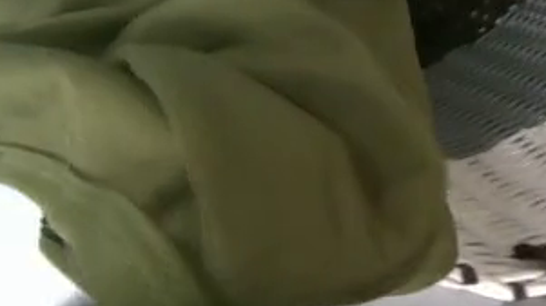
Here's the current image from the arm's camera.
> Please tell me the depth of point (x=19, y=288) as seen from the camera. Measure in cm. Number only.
65.0
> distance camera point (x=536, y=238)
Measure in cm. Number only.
26.6
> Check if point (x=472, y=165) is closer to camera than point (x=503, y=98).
Yes.
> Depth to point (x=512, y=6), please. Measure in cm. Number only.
52.6
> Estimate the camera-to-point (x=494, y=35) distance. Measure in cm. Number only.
51.0
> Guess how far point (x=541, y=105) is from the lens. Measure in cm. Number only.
40.3
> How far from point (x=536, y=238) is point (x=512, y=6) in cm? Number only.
32.6
